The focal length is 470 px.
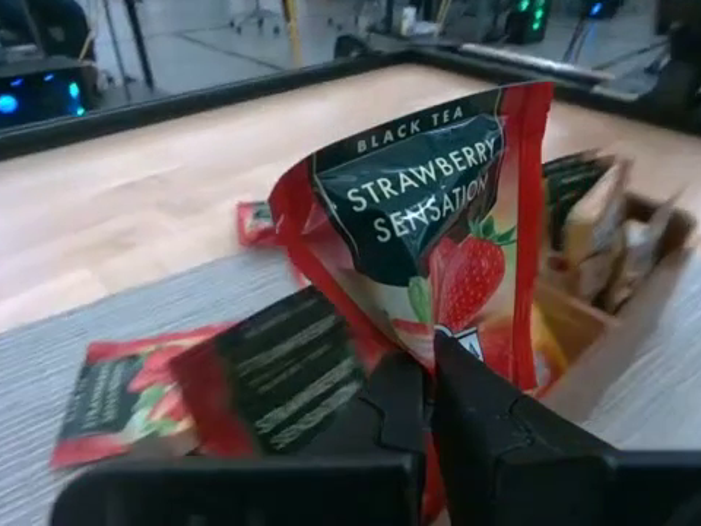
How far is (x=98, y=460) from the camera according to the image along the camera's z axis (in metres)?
0.182

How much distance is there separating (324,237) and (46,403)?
182 mm

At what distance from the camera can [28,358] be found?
227mm

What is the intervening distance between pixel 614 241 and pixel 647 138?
1.106ft

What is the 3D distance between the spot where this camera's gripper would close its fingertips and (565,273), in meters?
0.128

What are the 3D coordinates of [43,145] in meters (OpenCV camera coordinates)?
(-0.276, -0.106, 0.435)

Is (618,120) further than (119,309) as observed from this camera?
Yes

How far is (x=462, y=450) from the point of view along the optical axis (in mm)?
73

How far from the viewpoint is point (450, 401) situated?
79 millimetres

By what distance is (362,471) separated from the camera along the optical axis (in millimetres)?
35

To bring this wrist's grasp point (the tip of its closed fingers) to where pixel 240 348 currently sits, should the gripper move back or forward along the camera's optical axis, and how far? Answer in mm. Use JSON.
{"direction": "forward", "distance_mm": 40}

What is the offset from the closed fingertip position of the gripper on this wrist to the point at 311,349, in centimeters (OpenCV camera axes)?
(-2.8, 0.7, 4.2)

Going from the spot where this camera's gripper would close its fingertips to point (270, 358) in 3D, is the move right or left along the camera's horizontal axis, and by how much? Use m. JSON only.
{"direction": "left", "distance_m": 0.040}

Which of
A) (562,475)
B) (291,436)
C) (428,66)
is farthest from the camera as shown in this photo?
(428,66)

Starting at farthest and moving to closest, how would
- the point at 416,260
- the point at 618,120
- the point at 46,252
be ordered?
1. the point at 618,120
2. the point at 46,252
3. the point at 416,260

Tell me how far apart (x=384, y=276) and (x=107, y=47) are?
3463mm

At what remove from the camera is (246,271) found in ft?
0.932

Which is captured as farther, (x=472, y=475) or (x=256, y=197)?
(x=256, y=197)

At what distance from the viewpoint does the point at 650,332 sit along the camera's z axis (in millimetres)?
243

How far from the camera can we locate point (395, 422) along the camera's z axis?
0.215 feet

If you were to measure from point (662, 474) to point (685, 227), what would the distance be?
0.264 m

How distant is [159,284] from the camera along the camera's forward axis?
27.3 centimetres

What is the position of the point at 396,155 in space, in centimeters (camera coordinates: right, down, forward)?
(0.9, -2.1, 9.4)

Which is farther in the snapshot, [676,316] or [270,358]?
[676,316]

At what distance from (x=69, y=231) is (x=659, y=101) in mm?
577

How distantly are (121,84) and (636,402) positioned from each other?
335.9 cm

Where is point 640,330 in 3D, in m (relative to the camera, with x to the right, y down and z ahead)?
(0.152, 0.036, 0.240)
